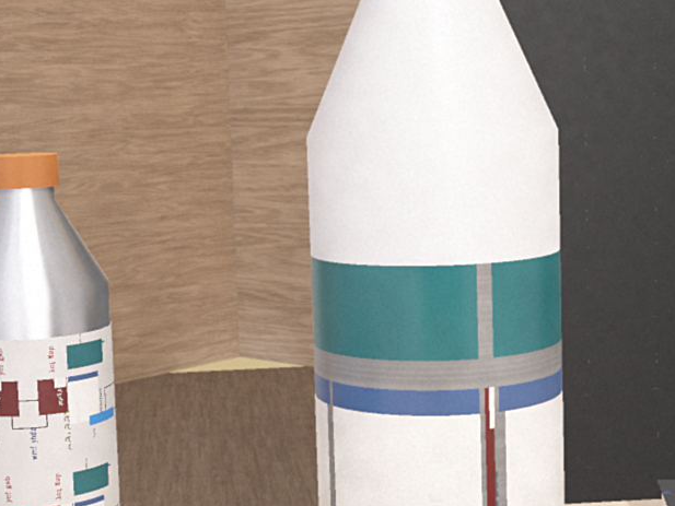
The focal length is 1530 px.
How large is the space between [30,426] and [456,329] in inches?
9.25

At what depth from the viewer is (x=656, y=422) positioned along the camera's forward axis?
1.543 metres

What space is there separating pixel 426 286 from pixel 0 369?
0.234 meters

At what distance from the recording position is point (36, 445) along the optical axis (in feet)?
1.993

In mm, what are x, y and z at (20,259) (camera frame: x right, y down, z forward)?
(-126, 3, 607)

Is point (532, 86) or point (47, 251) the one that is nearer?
point (532, 86)

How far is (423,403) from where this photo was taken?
0.440 metres

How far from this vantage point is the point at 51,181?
622 millimetres

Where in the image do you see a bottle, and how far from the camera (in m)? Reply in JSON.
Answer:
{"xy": [31, 355], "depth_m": 0.604}

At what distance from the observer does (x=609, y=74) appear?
1492 mm

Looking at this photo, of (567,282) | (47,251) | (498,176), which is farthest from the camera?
(567,282)

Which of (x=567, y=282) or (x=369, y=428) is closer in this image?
(x=369, y=428)

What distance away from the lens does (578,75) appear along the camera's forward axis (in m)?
1.483

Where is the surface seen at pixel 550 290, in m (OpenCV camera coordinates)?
(0.063, 0.011, 0.454)

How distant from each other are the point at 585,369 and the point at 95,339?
962 mm

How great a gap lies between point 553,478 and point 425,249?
0.272 ft

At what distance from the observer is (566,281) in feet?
4.924

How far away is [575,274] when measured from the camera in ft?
4.931
